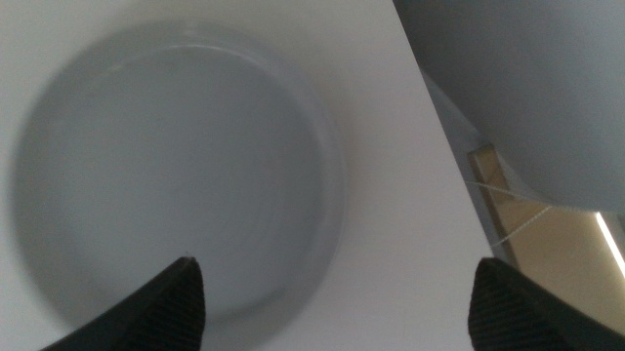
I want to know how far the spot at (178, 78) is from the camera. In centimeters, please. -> Approx. 25.4 centimeters
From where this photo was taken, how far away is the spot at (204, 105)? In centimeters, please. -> Approx. 25.3 centimeters
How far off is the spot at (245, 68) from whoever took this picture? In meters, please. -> Approx. 0.252 meters
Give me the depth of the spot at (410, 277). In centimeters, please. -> Approx. 24.8 centimeters
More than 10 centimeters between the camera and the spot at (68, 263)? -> Yes
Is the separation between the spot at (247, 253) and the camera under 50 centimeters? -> Yes
